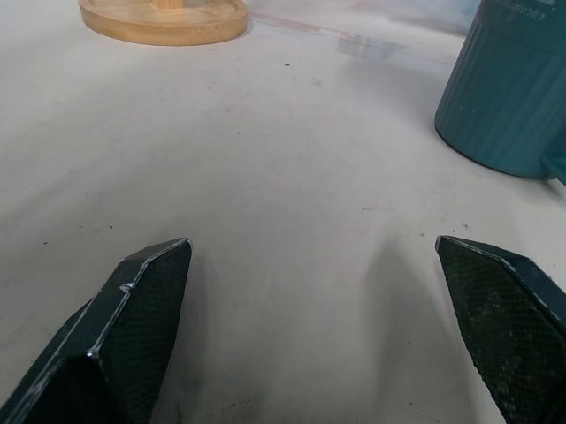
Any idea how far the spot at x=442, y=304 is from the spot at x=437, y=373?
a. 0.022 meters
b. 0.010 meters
a.
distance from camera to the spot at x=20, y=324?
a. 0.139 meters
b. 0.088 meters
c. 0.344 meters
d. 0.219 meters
b.
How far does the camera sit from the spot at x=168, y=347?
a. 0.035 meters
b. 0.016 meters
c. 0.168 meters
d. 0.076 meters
d.
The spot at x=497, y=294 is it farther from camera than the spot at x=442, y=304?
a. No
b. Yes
a.
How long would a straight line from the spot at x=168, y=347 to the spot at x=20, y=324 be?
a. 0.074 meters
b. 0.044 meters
b.
